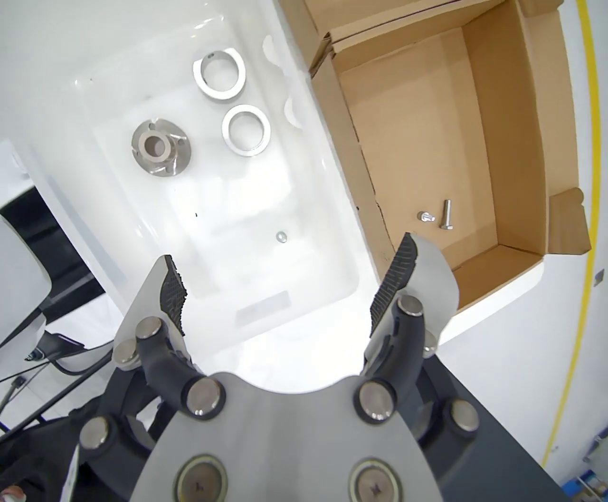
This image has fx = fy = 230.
Measured from the camera, is point [267, 271] farther than point [208, 81]?
[A] No [B] Yes
Answer: B
Measured from the camera, is point [331, 480] farther than point [111, 190]?
[A] No [B] Yes
Answer: A
Measured from the camera, is point [419, 169] farther than point [93, 147]?
[A] No [B] Yes
Answer: B
Estimate the distance that separates point [111, 190] and point [331, 480].
[A] 0.162 m [B] 0.299 m
Answer: B
Estimate how far from the lens point [54, 103] is.
[A] 0.143 m [B] 0.099 m [C] 0.068 m [D] 0.209 m
Answer: D
Let me check the distance from point [93, 147] to point [208, 81].
[A] 0.219 m [B] 0.135 m
Answer: B
what is distance between point [419, 169] and point [267, 271]
[A] 0.236 m [B] 0.039 m [C] 0.071 m [D] 0.129 m
Answer: A
